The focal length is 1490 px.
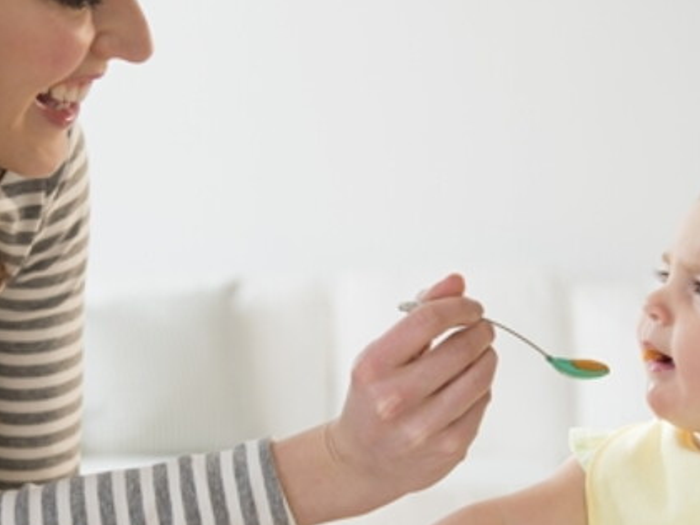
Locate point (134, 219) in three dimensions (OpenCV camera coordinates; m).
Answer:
(-0.64, -0.13, 4.44)

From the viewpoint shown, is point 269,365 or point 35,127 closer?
point 35,127

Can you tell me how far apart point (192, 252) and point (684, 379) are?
3.24 meters

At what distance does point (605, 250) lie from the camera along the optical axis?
4.18m

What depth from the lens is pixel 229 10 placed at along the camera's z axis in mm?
4435

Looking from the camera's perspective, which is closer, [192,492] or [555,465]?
[192,492]

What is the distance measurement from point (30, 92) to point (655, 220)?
314 centimetres

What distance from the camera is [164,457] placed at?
370 centimetres

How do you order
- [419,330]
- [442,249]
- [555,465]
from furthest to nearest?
[442,249], [555,465], [419,330]

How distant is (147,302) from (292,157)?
0.78 meters

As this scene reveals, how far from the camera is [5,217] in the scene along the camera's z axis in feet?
4.45

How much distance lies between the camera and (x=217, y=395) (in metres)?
3.83

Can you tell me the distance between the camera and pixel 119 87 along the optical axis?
446 centimetres

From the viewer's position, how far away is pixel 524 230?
423 cm

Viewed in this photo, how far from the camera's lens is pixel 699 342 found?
126 centimetres

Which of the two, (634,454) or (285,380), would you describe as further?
(285,380)

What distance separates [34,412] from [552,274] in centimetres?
251

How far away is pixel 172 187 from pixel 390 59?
75 cm

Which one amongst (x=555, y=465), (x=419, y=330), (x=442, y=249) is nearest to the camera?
(x=419, y=330)

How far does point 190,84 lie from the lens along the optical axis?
446 centimetres

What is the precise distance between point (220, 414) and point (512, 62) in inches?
52.3

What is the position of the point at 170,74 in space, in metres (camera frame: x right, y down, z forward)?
(-0.53, -0.56, 4.46)

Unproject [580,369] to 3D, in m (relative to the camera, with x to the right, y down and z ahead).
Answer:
(0.18, 0.09, 1.19)
